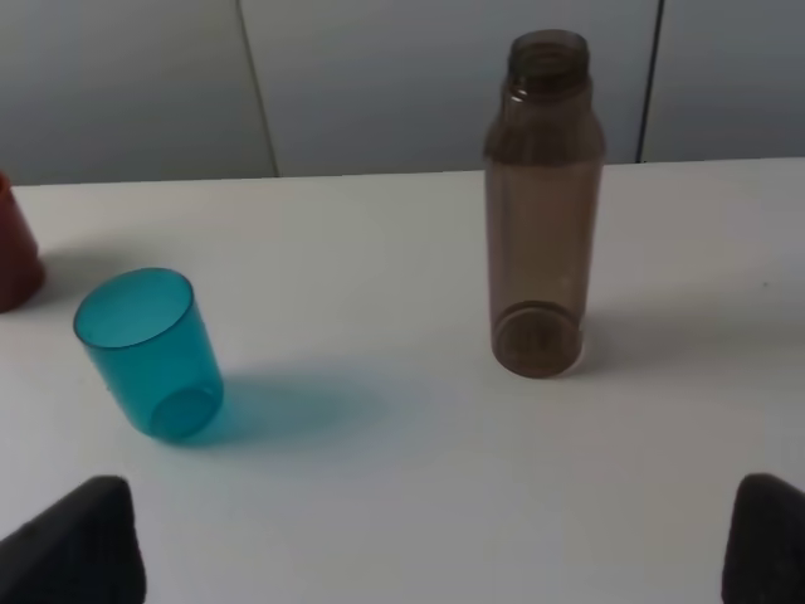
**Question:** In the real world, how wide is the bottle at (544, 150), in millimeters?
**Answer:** ~61 mm

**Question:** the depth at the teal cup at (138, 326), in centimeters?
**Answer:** ~49.5 cm

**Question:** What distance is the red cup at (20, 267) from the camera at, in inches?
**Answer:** ~23.8 in

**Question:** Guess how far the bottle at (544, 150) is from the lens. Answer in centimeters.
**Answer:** ~39.7 cm

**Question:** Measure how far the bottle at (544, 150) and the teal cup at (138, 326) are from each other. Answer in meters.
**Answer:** ~0.278 m

